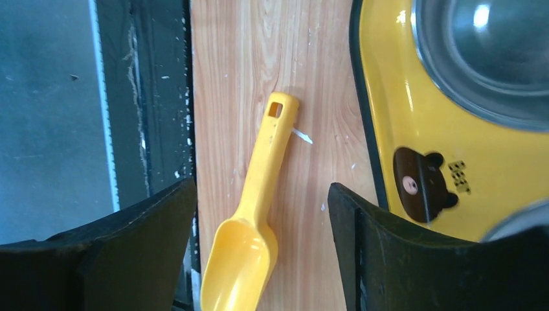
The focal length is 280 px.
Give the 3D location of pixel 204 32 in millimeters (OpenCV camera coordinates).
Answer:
(-64, -114, 262)

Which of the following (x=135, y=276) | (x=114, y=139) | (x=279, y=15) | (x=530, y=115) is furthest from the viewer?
(x=114, y=139)

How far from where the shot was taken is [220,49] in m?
0.258

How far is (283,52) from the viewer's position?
236mm

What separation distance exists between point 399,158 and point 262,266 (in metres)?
0.145

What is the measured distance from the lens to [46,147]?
389 millimetres

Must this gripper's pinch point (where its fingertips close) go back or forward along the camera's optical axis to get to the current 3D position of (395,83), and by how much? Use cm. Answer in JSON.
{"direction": "forward", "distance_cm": 2.6}

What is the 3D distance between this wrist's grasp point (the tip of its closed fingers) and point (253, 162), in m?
0.082

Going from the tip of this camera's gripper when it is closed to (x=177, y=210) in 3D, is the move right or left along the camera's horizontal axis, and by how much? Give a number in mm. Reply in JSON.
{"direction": "left", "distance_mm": 36}

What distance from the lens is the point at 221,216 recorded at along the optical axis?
0.295 metres

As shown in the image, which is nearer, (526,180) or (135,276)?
(135,276)

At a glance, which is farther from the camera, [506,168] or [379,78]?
[379,78]

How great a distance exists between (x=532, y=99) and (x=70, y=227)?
0.527 metres

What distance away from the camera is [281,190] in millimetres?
261

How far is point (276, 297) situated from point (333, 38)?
0.253 m

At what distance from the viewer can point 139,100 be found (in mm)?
306

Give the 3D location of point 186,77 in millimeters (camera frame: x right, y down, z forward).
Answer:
(-86, -77, 280)

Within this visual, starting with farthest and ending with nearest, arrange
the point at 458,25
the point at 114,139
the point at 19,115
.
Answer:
the point at 19,115, the point at 114,139, the point at 458,25

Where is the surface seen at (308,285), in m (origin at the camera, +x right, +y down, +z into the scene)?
(0.036, 0.128, 0.269)

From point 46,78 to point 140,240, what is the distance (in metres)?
0.389

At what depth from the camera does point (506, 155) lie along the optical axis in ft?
0.498

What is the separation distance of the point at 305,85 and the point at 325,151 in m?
0.058

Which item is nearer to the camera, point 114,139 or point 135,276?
point 135,276

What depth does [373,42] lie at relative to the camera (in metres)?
0.191

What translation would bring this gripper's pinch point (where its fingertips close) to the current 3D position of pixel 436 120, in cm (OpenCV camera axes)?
(10.3, -3.8, 1.4)

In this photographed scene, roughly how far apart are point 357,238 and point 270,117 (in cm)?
14.3

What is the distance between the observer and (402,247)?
2.55 inches
